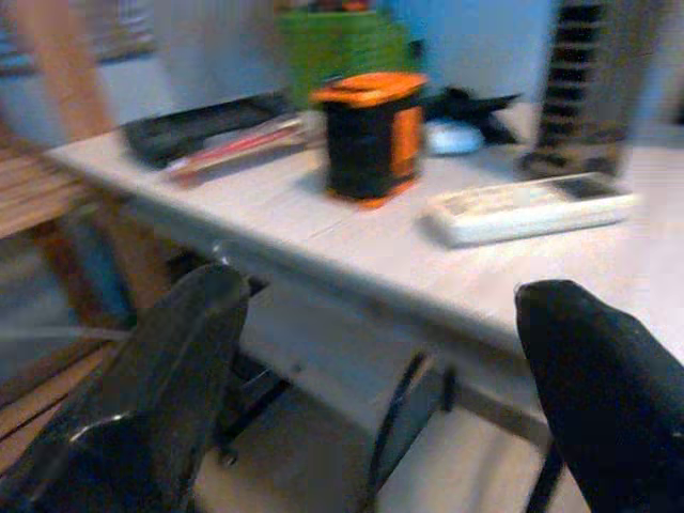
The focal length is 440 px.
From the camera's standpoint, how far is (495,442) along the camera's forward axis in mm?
846

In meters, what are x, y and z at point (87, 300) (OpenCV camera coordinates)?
(-0.576, 0.102, 0.965)

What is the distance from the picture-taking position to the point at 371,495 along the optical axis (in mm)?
716

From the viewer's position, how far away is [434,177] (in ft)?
1.22

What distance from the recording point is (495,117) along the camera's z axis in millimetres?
442

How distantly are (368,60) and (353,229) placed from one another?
1.016 ft

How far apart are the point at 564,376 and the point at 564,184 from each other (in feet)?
0.84

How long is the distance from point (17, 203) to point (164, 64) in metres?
0.54

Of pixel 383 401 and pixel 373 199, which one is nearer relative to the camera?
pixel 373 199

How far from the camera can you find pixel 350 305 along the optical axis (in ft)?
0.95

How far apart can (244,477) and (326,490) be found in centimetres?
16.1

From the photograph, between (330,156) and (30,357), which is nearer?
(330,156)

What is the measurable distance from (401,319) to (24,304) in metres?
0.92

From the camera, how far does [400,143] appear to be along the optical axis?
1.067 ft

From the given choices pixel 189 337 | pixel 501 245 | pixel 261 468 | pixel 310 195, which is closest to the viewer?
pixel 189 337

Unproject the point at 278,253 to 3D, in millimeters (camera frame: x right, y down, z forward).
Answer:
(-47, -1, 306)

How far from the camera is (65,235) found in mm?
889

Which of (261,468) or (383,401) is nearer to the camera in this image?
(383,401)

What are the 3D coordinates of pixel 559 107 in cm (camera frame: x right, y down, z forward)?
(15.8, -10.9, 32.0)

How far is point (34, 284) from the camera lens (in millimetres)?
884

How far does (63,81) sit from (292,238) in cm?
41.1

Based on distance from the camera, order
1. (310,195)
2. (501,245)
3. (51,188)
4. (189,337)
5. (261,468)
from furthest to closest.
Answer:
1. (261,468)
2. (51,188)
3. (310,195)
4. (501,245)
5. (189,337)

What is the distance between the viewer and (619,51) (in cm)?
28.4
